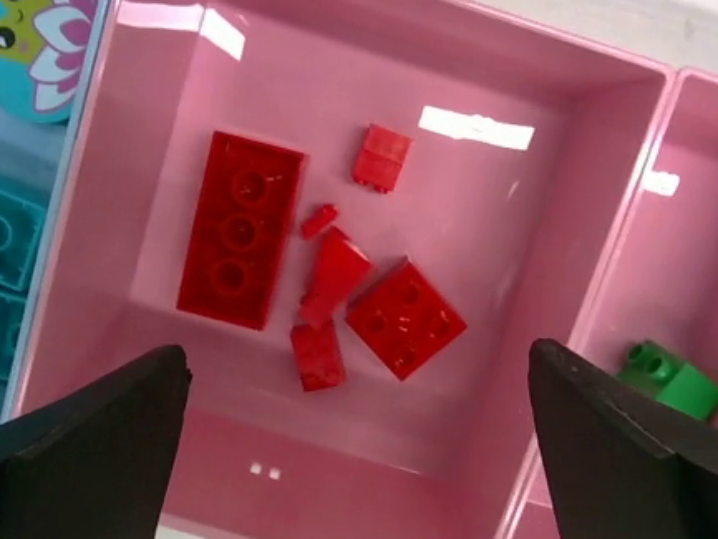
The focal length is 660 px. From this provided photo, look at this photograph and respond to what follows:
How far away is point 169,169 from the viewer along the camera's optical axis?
0.247m

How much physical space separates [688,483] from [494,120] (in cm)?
18.9

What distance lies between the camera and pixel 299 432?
262 millimetres

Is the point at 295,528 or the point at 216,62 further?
the point at 216,62

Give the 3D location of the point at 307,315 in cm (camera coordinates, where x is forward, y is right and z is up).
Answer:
(23.9, -1.8, -1.7)

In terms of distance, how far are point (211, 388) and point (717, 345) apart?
0.193 metres

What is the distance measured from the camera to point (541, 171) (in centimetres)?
24.4

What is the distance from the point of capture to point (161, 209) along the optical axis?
249 mm

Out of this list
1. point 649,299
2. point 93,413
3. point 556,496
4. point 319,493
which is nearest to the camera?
point 93,413

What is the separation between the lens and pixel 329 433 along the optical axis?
26.2cm

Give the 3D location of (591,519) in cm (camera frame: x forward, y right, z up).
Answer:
(10.5, 3.8, -4.1)

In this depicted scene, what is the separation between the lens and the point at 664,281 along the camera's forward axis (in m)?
0.249

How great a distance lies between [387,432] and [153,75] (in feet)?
0.514

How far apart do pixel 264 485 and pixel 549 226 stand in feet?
0.438

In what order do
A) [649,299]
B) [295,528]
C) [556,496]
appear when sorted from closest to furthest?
[556,496] → [295,528] → [649,299]

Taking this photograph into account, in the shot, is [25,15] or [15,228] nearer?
[25,15]

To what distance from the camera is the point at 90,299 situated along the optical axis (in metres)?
0.217

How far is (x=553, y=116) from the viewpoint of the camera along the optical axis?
240 millimetres

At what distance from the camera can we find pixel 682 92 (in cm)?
18.7

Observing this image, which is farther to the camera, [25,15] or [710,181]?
[710,181]

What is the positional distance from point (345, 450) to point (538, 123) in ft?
0.483

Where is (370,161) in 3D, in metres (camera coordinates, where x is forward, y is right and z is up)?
(0.231, 0.004, 0.038)

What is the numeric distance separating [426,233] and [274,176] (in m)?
0.062
